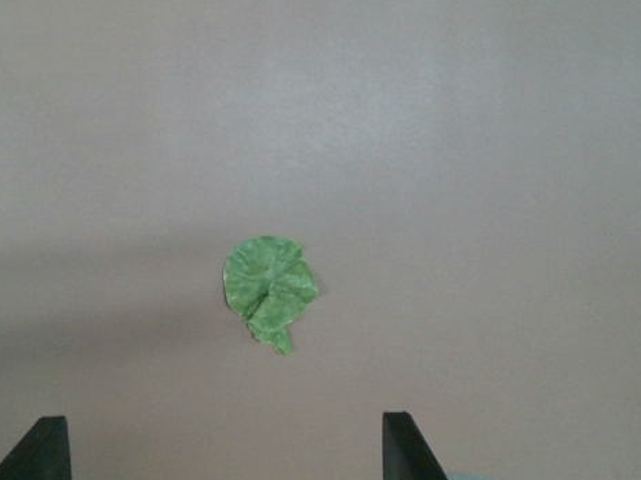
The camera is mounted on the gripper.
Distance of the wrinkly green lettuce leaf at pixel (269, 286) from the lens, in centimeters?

Roughly 62.5 centimeters.

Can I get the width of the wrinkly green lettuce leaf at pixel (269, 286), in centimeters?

Roughly 10.7 centimeters.

